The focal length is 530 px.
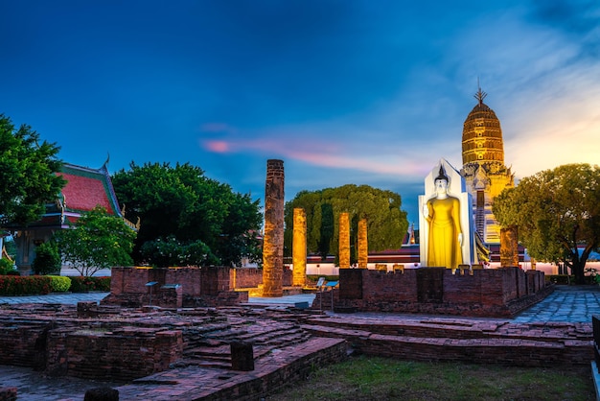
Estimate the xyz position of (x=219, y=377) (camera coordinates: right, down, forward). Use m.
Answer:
(-0.93, 2.05, 6.11)

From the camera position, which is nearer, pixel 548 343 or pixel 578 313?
pixel 548 343

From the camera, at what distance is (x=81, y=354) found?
7203 mm

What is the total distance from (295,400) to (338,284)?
9706mm

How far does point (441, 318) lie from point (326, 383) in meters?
7.27

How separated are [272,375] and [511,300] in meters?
10.8

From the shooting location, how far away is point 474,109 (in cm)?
7269

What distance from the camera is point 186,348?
7574 mm

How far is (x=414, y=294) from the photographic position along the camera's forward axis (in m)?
15.1

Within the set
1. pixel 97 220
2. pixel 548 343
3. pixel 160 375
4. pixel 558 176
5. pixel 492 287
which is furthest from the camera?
pixel 558 176

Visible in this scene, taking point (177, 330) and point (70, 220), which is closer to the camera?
point (177, 330)

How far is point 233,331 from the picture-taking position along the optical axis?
882cm

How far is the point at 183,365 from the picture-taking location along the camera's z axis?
687 cm

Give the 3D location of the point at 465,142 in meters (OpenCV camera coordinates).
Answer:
(22.56, -7.91, 71.88)

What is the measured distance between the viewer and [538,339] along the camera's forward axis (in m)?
8.74

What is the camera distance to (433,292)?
1483cm

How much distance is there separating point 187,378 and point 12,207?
19.6 m

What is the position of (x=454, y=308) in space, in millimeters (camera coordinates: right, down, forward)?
(4226, 2944, 14383)

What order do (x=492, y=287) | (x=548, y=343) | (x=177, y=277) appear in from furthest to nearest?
(x=177, y=277) > (x=492, y=287) > (x=548, y=343)

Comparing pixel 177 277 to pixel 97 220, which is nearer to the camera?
pixel 177 277

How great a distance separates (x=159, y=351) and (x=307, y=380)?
202cm

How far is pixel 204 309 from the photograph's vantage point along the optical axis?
12.3 metres

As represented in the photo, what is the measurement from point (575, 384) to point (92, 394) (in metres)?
5.76
